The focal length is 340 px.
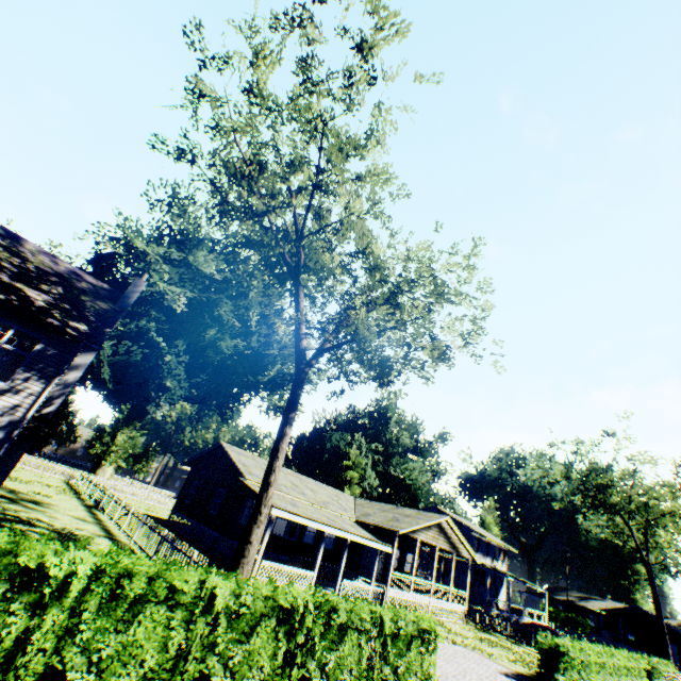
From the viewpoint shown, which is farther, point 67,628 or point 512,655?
point 512,655

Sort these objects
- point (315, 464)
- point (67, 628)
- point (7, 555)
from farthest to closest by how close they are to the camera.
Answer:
1. point (315, 464)
2. point (67, 628)
3. point (7, 555)

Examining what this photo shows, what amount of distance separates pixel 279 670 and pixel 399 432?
61815 millimetres

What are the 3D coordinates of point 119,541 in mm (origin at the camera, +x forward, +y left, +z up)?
(16281, 10557, -9591)

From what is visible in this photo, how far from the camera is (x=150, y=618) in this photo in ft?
18.5

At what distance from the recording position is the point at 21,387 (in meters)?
12.6

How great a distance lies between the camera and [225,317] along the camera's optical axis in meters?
43.1

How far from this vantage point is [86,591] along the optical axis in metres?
5.42

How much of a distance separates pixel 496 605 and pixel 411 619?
34438 mm

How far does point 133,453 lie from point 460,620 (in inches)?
2751

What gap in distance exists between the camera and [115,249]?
3712cm

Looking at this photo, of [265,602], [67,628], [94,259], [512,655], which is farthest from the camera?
[94,259]

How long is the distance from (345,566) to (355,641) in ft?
66.6

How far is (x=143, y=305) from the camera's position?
128 ft

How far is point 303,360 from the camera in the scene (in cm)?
1425

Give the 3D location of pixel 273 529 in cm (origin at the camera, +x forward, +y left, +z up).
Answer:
(3359, 656, -1863)

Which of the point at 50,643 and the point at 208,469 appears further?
the point at 208,469

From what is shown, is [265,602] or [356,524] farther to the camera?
[356,524]

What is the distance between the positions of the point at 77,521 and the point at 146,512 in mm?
15708

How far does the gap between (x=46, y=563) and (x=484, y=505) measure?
3266 inches

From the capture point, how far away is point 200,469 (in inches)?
1113

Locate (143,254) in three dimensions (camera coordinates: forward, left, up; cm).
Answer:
(3759, 2179, 946)

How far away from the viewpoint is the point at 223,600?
645cm
